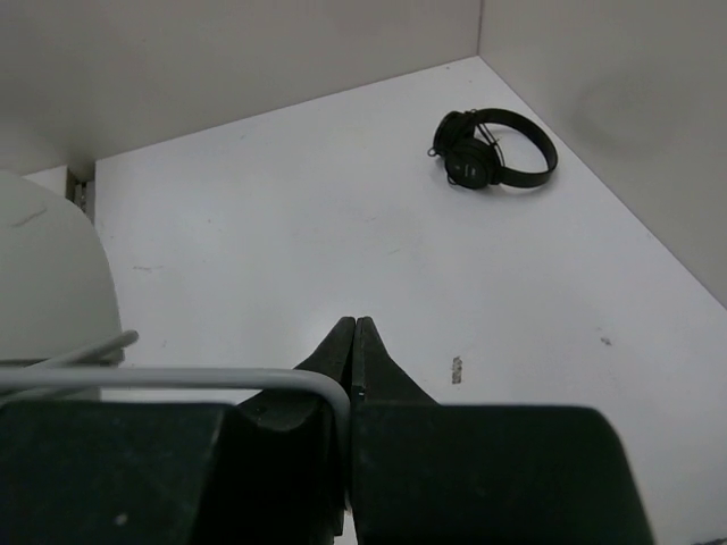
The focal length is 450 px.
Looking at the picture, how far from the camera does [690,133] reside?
18.28 inches

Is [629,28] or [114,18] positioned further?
[114,18]

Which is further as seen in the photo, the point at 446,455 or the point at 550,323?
the point at 550,323

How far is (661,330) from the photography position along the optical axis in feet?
1.592

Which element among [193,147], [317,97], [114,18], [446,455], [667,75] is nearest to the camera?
[446,455]

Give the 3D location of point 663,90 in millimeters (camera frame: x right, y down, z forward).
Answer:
(315, -194, 477)

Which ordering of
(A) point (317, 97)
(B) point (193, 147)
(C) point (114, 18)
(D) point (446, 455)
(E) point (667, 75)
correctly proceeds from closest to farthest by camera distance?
(D) point (446, 455), (E) point (667, 75), (C) point (114, 18), (B) point (193, 147), (A) point (317, 97)

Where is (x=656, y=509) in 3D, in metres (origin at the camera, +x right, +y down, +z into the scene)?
(0.250, 0.212, 0.390)

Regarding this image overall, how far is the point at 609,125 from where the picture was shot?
57.0cm

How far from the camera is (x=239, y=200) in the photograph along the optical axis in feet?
2.125

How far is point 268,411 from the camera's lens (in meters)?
0.072

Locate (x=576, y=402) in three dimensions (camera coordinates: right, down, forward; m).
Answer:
(0.205, 0.135, 0.448)

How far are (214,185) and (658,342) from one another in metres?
0.616

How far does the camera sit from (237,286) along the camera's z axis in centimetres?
56.1

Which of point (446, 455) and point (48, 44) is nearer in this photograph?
point (446, 455)

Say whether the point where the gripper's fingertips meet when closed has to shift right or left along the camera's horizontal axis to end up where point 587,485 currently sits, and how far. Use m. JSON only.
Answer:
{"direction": "right", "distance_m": 0.020}

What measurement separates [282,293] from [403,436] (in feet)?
1.743

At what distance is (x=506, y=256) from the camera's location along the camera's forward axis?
1.830 feet

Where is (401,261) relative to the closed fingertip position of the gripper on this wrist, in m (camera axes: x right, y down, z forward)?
(0.041, -0.029, 0.415)

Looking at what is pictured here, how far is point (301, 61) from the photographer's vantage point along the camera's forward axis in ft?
2.376

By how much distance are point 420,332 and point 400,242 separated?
13.2 centimetres

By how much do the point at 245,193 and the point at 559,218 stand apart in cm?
44.0

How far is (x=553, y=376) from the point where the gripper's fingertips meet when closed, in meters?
0.383

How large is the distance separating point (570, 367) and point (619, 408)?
0.058 m

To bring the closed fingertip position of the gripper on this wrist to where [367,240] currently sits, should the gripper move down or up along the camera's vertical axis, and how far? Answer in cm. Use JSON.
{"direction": "up", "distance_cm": 5.7}

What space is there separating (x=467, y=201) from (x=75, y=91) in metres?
0.585

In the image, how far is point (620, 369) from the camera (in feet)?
1.522
